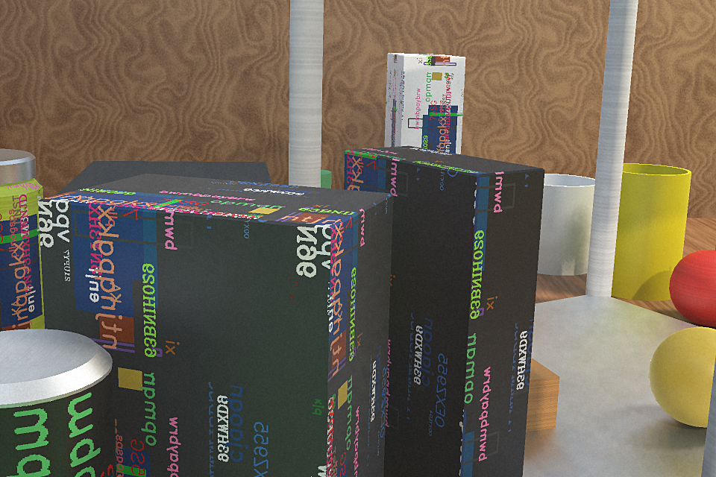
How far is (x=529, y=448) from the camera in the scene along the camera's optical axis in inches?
18.71

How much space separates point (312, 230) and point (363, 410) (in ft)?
0.258

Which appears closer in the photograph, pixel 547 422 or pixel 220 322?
pixel 220 322

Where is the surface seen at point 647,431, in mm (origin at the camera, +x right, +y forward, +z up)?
(164, 500, -109)

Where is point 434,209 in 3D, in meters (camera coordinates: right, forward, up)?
(0.032, 0.371, 0.012)

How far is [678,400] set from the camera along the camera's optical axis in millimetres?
489

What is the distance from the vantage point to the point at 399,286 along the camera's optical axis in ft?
1.298

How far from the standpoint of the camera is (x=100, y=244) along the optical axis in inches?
11.03

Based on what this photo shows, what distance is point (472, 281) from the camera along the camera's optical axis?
0.359m

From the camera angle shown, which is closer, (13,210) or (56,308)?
(56,308)

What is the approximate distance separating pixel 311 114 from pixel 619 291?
1.227 feet

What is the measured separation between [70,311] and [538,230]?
0.638ft

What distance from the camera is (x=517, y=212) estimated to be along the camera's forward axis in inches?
14.46

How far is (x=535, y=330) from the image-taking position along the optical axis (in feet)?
2.204

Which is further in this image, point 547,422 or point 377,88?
point 377,88

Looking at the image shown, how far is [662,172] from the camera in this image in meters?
0.839

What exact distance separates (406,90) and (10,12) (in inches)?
22.93

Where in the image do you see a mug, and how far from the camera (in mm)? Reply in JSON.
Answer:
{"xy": [649, 230], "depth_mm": 786}
